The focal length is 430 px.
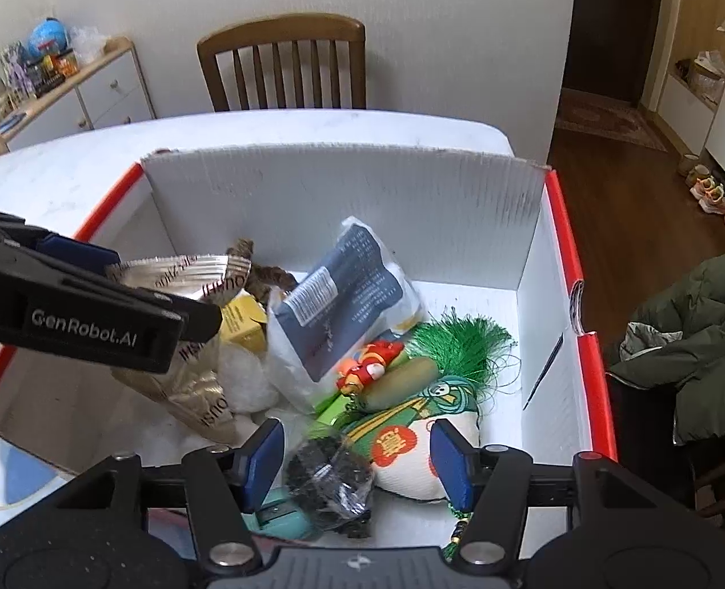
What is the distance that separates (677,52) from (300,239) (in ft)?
8.843

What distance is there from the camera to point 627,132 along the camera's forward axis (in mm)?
1928

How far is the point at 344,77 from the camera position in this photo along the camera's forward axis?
3.260ft

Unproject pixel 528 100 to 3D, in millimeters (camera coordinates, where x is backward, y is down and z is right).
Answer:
(-963, -505, 425)

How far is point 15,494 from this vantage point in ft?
0.669

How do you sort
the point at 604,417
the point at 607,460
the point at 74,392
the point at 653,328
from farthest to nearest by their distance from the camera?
the point at 653,328, the point at 74,392, the point at 604,417, the point at 607,460

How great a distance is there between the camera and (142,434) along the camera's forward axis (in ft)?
0.773

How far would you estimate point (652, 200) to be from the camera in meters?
1.524

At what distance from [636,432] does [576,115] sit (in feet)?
6.875

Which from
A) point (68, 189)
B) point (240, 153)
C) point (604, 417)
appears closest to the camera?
point (604, 417)

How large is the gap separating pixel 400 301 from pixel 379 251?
35 mm

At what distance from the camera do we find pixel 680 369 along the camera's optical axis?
0.459 meters

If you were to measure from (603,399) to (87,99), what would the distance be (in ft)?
4.075

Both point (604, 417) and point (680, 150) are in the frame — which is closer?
point (604, 417)

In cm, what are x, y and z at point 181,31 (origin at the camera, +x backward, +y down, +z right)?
(-94.5, -74.0, -49.4)

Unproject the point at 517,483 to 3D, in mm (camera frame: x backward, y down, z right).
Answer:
(-74, 37, 31)

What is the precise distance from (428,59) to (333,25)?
0.822 ft

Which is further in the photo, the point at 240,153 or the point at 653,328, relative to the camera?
the point at 653,328

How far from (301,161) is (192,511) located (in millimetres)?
224

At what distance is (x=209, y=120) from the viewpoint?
0.522 metres

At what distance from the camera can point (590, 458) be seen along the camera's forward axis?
0.080 m

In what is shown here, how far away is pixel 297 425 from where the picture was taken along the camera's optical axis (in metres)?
0.234

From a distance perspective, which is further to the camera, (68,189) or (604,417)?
(68,189)
